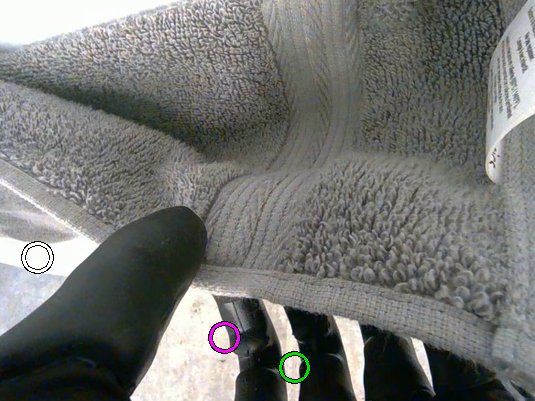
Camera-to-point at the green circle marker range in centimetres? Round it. 63 centimetres
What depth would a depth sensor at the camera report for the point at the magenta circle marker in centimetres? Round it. 70 centimetres
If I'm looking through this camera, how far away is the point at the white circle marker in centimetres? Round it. 74 centimetres
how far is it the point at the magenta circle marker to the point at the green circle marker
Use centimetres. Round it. 15 centimetres
